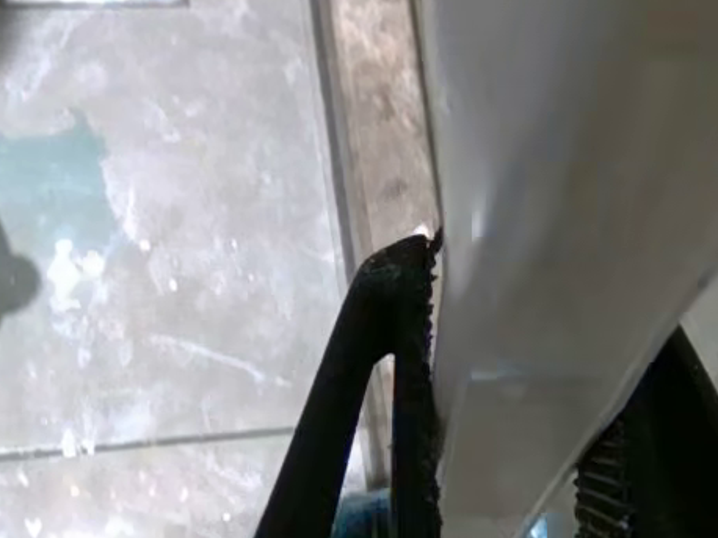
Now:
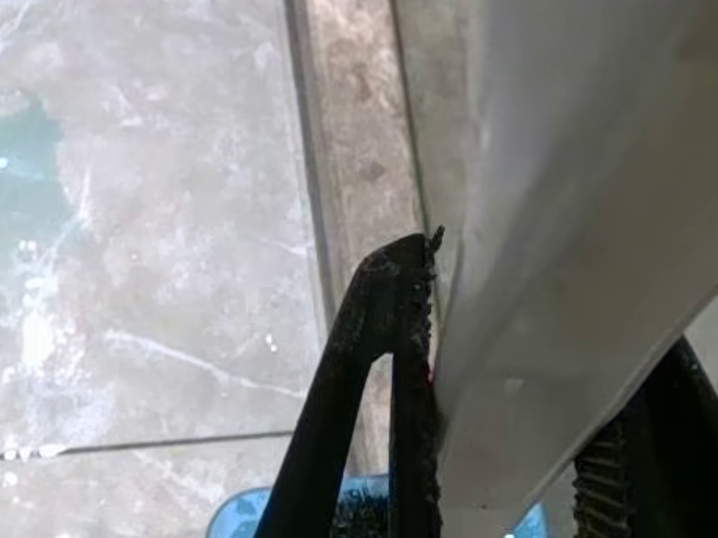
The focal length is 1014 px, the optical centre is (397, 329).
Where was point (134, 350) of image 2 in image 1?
[177, 352]
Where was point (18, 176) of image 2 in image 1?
[68, 191]
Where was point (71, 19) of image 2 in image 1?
[113, 39]
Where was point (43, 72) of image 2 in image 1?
[88, 91]
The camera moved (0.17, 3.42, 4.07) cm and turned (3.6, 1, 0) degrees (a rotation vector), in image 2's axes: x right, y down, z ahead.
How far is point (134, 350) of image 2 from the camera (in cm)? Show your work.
Match in image 1: (177, 352)
Lens distortion: small
With the camera's turn undone = (177, 352) rotated by (-3.6, -1, 0) degrees = (158, 416)
Shift in y = 416 - 350 = 66 px
Pixels from centre = 416 - 329 = 87 px
Depth = (focal length * move down - pixels from centre * move ahead) / shift = (1014 * 3.42 - 87 * 4.07) / 66 = (3467.88 - 354.09) / 66 = 3113.79 / 66 = 47.2 cm
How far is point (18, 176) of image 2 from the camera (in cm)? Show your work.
Match in image 1: (68, 191)
Lens distortion: small
With the camera's turn undone = (68, 191) rotated by (-3.6, -1, 0) degrees = (51, 255)
Shift in y = 255 - 176 = 79 px
Pixels from centre = 255 - 329 = -74 px
Depth = (focal length * move down - pixels from centre * move ahead) / shift = (1014 * 3.42 - (-74) * 4.07) / 79 = (3467.88 - (-301.18)) / 79 = 3769.06 / 79 = 47.7 cm
